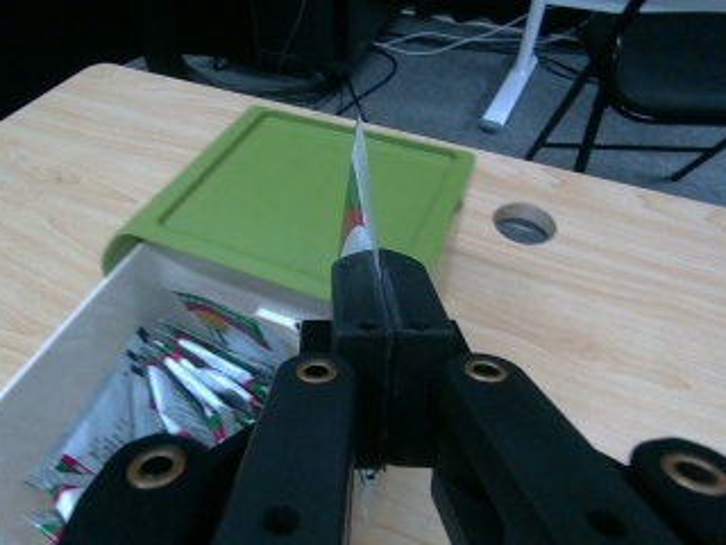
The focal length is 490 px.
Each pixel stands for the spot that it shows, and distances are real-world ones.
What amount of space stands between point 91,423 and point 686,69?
1112 millimetres

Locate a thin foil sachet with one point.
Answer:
(357, 194)

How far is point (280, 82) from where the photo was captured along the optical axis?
176.2cm

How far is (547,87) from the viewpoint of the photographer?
5.777 feet

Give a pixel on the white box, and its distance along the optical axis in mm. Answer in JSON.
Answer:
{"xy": [14, 414], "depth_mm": 185}

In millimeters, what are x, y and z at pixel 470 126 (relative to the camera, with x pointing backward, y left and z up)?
(-1600, -339, 466)

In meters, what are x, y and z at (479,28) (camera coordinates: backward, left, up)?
(-2.009, -0.464, 0.978)

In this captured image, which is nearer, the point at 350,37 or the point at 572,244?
the point at 572,244

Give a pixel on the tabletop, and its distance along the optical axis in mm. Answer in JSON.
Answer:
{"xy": [636, 307], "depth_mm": 361}

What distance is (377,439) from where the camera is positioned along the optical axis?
3.29 inches

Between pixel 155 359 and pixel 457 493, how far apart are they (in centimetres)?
19.9

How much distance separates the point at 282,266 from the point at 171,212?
2.76 inches

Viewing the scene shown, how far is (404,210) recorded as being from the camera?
23.7 cm

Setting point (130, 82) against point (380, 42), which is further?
point (380, 42)

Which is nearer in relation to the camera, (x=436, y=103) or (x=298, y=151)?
(x=298, y=151)

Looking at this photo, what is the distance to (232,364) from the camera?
0.24 meters

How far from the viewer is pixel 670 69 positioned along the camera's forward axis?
94.7 centimetres

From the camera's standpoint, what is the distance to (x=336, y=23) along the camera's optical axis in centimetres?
160.3

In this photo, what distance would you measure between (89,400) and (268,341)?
8.8 centimetres

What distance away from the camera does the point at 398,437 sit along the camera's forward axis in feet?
0.28
